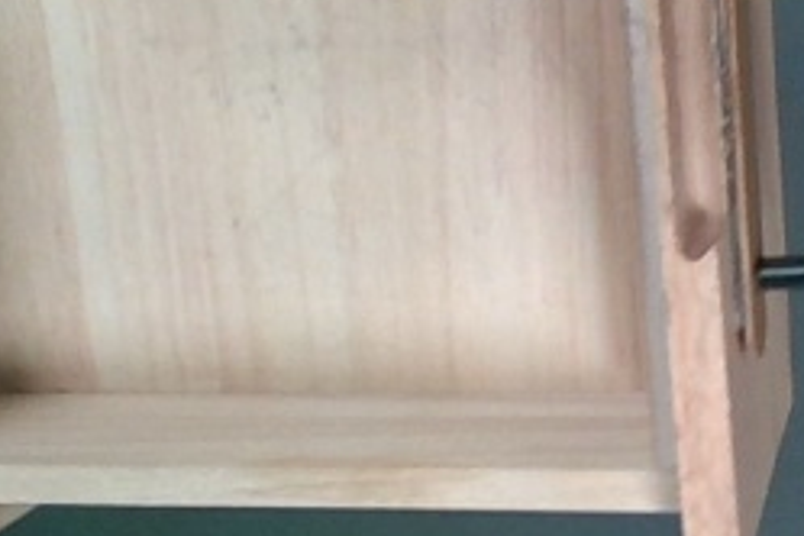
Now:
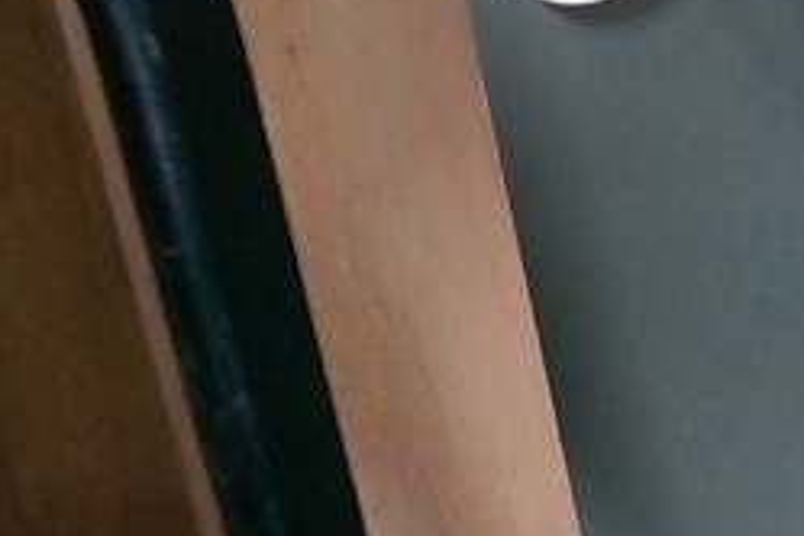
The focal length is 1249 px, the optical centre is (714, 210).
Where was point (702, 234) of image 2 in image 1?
hidden
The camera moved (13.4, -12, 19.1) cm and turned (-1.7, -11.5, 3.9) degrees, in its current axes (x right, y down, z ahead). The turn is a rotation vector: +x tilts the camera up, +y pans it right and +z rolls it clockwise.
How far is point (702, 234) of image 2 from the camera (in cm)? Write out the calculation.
In image 1: hidden, so can't triangulate
Depth by eye ~ 39.1 cm
